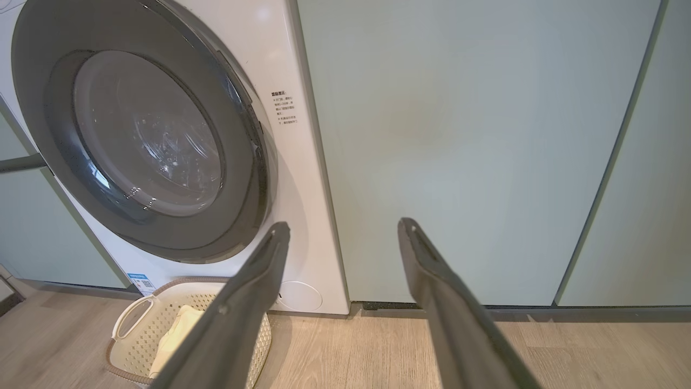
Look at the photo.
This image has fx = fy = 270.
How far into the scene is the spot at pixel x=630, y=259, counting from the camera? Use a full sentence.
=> In camera coordinates, the spot at pixel x=630, y=259 has a depth of 0.434 metres.
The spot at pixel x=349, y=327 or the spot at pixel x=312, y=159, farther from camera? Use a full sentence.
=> In terms of distance to the camera, between the spot at pixel x=349, y=327 and the spot at pixel x=312, y=159 the larger belongs to the spot at pixel x=349, y=327.
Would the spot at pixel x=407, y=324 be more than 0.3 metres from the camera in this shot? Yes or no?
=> yes
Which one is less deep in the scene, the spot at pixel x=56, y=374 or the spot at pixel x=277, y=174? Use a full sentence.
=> Of the spot at pixel x=56, y=374 and the spot at pixel x=277, y=174, nearest the camera position is the spot at pixel x=277, y=174.
